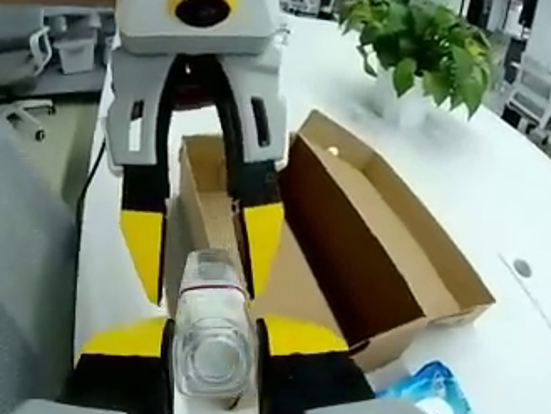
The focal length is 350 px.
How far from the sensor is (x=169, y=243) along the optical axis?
1.279 feet

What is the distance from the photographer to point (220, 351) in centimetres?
10.5

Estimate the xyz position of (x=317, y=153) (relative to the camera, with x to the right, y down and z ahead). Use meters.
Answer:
(0.052, -0.064, 0.427)

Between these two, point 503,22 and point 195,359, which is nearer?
point 195,359

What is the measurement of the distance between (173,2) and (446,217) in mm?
526

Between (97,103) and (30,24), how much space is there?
2.685ft

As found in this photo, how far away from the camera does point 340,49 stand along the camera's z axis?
4.127 ft

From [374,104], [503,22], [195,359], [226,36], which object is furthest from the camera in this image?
[503,22]

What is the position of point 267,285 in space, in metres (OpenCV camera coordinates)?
(-0.007, 0.084, 0.371)

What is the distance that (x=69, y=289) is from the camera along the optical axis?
1.095 ft

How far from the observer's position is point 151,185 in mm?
159

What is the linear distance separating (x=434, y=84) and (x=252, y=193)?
60.4cm

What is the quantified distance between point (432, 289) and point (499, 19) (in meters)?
6.194

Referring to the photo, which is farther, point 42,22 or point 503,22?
point 503,22

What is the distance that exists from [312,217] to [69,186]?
1.546 meters

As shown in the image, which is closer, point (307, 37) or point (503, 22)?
point (307, 37)

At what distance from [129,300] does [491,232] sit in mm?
546

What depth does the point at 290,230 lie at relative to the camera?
44.4 cm

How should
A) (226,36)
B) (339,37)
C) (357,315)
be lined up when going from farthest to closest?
(339,37) → (357,315) → (226,36)

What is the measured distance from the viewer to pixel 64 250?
1.131 feet

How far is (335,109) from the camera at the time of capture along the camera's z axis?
767mm

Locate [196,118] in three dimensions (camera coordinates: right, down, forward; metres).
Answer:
(-0.146, -0.166, 0.633)

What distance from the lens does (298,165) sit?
449mm
